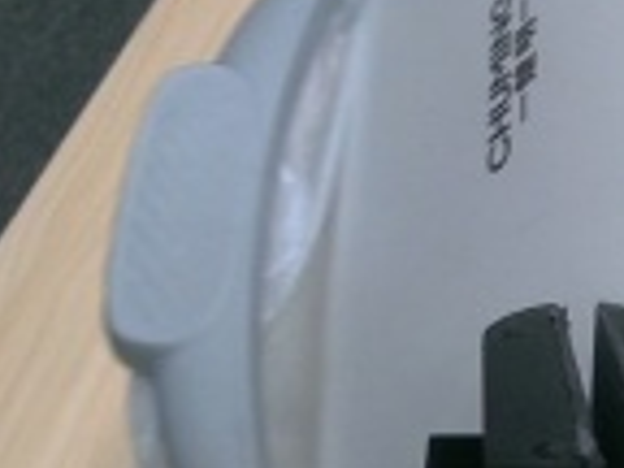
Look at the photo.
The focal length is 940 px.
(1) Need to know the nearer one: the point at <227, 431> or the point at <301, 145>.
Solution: The point at <227, 431>
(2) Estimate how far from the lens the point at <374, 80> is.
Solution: Roughly 21.9 cm
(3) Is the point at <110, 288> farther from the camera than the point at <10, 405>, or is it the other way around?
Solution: The point at <10, 405>
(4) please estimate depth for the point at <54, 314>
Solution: Roughly 49.3 cm
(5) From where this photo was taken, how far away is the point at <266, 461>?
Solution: Roughly 17.5 cm
